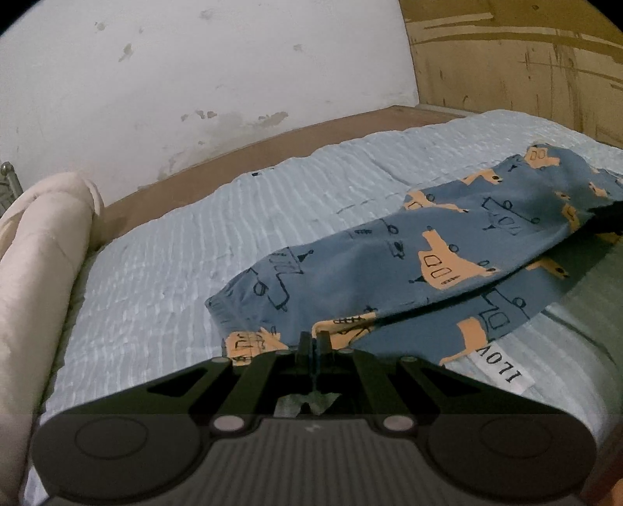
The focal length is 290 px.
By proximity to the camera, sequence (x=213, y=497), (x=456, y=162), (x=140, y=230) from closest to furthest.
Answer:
(x=213, y=497)
(x=456, y=162)
(x=140, y=230)

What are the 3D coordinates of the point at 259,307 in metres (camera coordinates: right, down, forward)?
(-0.041, 0.029, 0.216)

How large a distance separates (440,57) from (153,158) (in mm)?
1491

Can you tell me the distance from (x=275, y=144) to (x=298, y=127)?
309 millimetres

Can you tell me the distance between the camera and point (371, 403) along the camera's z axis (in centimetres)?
7.0

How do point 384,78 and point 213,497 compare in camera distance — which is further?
point 384,78

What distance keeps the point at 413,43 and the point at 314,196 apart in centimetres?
140.5

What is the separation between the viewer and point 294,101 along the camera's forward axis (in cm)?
125.0

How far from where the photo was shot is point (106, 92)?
3.049 feet

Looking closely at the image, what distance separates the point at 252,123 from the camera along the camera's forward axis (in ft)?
4.116

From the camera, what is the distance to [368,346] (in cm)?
18.2

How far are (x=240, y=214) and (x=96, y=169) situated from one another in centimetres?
127.4

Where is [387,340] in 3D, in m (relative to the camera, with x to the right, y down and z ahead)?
(0.049, 0.047, 0.183)

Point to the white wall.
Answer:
[233,59]

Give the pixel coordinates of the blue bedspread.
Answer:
(272, 218)

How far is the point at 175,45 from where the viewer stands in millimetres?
928

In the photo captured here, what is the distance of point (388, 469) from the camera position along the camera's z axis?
4.3cm

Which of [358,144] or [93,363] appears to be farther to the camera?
[358,144]

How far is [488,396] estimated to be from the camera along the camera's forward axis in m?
0.065

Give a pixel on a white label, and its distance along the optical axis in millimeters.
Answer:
[502,366], 141 millimeters
